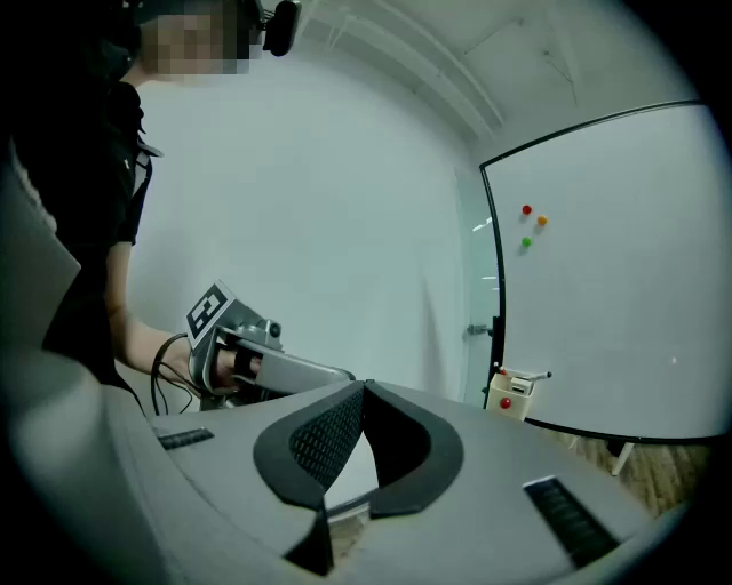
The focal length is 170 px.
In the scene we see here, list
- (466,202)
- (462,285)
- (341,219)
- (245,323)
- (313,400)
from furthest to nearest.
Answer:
(466,202), (462,285), (341,219), (245,323), (313,400)

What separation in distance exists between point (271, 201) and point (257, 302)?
0.375m

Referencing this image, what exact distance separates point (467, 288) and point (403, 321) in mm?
686

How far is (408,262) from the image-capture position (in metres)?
0.886

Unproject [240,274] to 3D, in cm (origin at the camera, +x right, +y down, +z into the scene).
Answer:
(-41.5, -5.2, 50.0)

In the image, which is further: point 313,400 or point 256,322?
point 256,322

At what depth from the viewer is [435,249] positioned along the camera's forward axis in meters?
1.010

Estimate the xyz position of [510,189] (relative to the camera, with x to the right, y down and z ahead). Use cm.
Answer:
(48.9, -34.3, 43.2)

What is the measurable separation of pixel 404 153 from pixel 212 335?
4.376ft

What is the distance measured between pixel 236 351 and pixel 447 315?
1112 millimetres

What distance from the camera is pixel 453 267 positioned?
1103 mm

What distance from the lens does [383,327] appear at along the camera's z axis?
0.773 m

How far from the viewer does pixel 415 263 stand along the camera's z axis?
909 millimetres

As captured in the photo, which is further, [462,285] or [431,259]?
[462,285]

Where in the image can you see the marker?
[533,377]

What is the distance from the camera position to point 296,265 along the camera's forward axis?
0.601m

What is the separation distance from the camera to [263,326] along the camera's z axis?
18.3cm

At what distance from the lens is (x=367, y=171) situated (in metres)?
0.795
